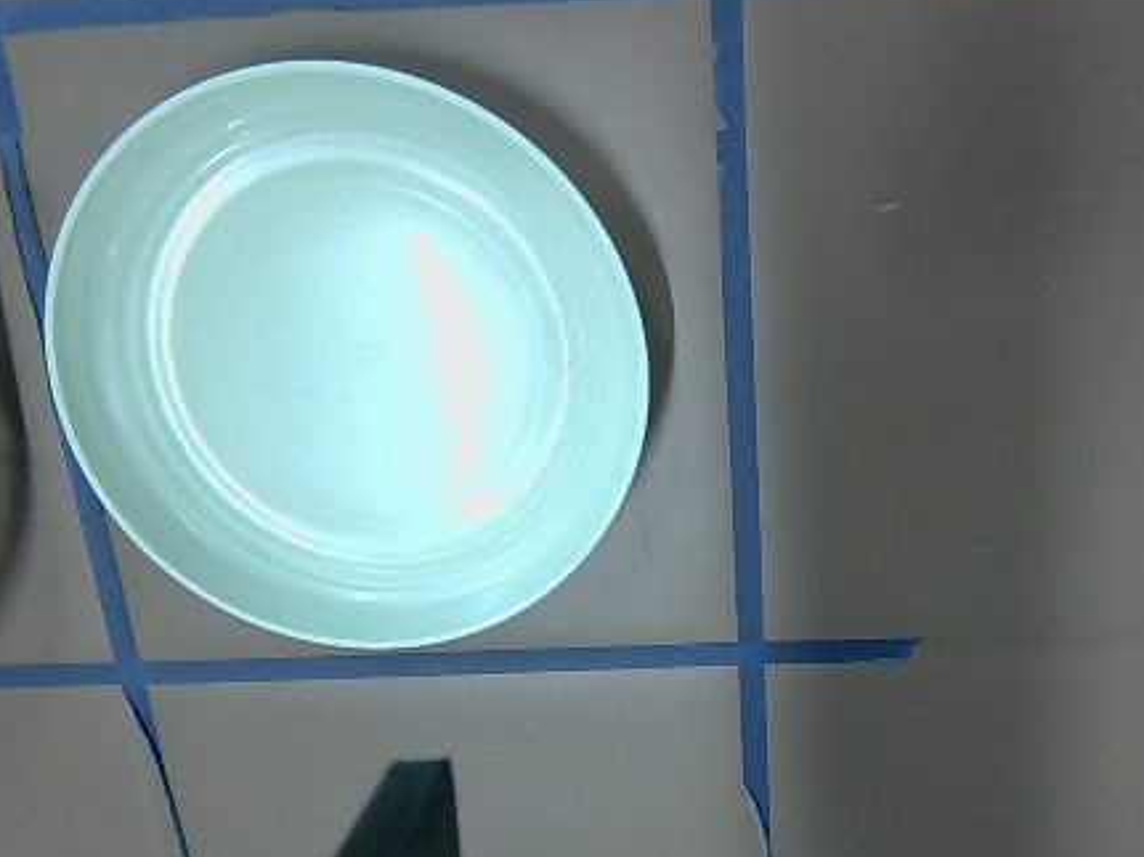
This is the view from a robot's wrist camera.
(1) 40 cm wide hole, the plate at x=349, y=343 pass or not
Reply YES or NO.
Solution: YES
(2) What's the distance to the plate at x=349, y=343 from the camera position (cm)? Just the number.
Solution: 42.4
